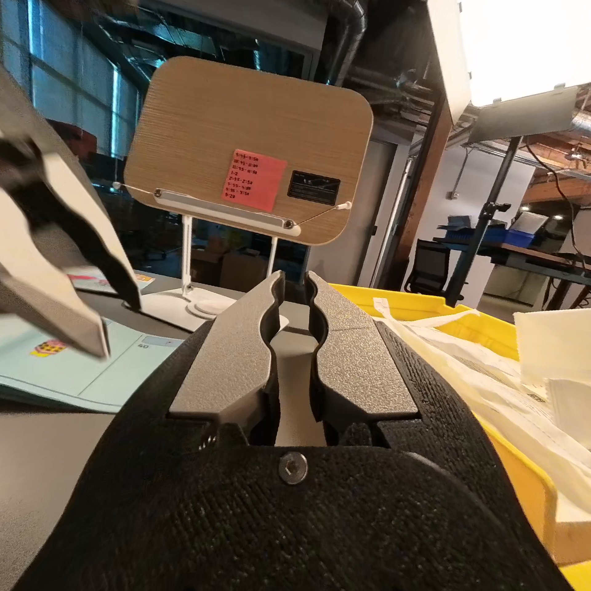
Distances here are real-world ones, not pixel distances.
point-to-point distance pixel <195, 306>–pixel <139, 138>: 26.7 cm.
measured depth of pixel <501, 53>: 48.2 cm.
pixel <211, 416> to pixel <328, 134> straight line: 40.4 cm.
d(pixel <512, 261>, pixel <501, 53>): 171.1 cm.
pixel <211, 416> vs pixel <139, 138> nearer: Pixel <211, 416>.
